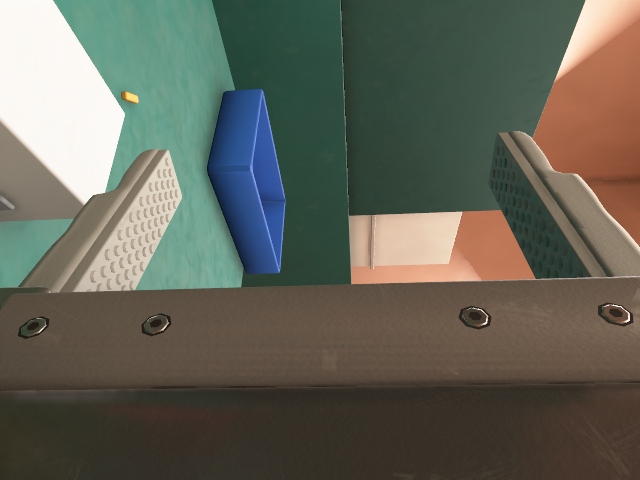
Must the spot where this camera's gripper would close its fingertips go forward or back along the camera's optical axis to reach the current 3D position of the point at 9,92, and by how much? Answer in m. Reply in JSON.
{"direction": "forward", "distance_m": 0.036}

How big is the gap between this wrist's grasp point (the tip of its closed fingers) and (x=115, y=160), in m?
0.33

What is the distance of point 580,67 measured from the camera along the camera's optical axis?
1.93 m

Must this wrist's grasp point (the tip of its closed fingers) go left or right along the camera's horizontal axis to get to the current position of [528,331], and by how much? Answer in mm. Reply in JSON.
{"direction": "right", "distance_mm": 27}

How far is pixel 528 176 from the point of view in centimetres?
12.8

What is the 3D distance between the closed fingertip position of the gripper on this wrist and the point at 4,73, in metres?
0.15

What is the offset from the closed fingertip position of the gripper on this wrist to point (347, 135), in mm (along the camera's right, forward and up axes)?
(63, 950, 226)

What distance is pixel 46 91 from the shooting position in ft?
0.73

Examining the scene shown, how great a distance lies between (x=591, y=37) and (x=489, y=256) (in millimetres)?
1006

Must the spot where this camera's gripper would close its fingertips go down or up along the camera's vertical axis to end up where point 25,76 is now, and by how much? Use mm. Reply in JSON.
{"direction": "up", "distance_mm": 48}

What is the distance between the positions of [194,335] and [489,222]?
2456mm

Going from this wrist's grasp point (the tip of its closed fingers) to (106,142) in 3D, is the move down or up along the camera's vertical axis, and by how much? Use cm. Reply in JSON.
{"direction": "up", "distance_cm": 3.3}

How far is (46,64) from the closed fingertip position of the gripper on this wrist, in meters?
0.16

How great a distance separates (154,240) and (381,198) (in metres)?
1.18

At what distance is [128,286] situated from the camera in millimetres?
128

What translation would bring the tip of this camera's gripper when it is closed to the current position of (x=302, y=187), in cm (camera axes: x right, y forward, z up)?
(-5.0, 105.7, 11.3)

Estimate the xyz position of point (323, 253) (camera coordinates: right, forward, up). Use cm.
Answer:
(1.1, 146.5, -4.3)

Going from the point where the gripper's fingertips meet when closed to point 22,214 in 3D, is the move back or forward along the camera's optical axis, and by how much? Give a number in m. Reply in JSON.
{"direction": "forward", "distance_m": 0.099}

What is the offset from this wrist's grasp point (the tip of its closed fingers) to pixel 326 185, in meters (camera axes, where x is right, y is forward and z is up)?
(0.013, 1.049, 0.117)

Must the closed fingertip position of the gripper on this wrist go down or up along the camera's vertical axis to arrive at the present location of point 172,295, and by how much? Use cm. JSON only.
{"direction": "down", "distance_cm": 3.5}
